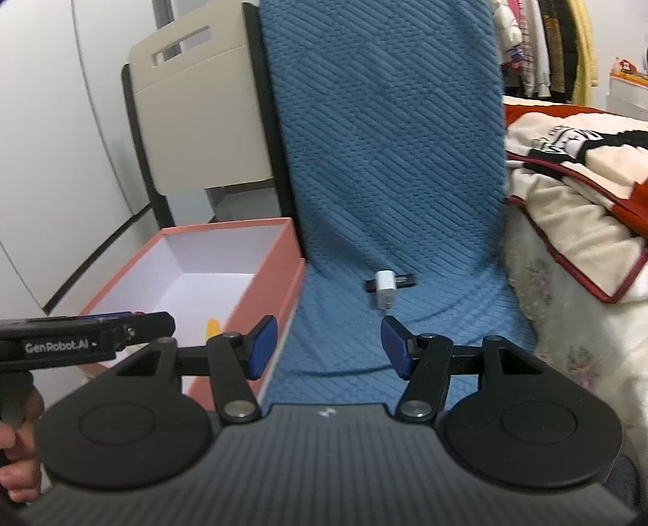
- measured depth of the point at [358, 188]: 46.7 cm
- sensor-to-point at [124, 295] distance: 45.8 cm
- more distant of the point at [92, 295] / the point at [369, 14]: The point at [92, 295]
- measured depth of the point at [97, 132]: 49.0 cm
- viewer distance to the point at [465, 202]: 45.5 cm
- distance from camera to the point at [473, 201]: 45.1 cm
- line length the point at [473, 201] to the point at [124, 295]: 64.7 cm
